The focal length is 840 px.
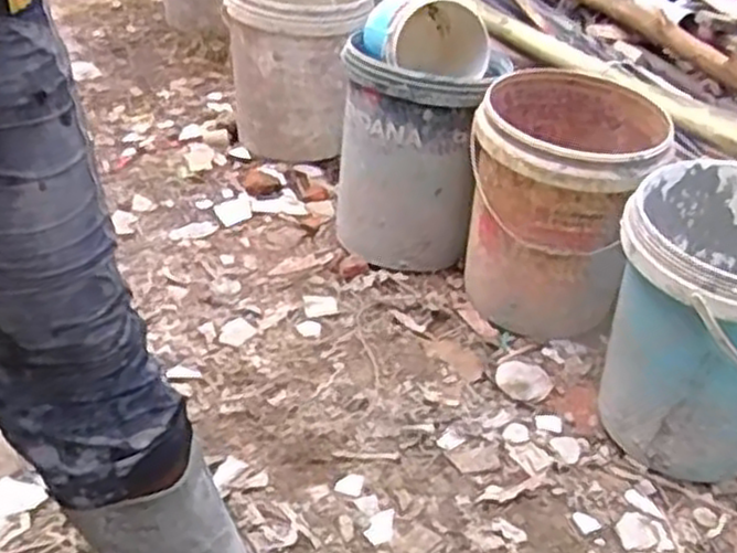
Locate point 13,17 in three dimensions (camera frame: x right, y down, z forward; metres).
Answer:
(-0.225, -0.165, 0.562)

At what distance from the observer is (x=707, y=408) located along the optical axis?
1.09 m

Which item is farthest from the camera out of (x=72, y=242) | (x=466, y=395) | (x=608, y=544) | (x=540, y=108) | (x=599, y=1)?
(x=599, y=1)

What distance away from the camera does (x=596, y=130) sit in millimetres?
1478

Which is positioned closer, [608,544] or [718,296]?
[718,296]

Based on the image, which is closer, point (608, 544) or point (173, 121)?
point (608, 544)

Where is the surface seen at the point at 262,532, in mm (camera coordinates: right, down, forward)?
(-134, 325, 1084)

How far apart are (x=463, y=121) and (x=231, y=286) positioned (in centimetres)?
50.0

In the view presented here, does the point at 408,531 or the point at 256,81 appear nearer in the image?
the point at 408,531

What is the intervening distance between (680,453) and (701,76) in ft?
4.36

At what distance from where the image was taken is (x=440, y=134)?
1419mm

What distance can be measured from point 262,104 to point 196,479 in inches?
48.17

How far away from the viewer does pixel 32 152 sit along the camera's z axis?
586 millimetres

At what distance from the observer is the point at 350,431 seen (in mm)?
1246

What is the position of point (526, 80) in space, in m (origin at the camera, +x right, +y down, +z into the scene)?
(0.284, -0.353, 1.501)

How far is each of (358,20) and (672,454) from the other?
1.06 metres

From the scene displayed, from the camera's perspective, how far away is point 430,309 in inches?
58.02

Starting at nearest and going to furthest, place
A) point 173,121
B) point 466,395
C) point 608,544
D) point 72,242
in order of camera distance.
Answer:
1. point 72,242
2. point 608,544
3. point 466,395
4. point 173,121

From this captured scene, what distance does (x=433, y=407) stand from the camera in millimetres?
1282

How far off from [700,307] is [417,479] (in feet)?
1.47

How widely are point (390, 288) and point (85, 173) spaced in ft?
3.00

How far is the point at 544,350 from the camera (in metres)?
1.40

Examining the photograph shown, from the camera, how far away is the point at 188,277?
5.048ft
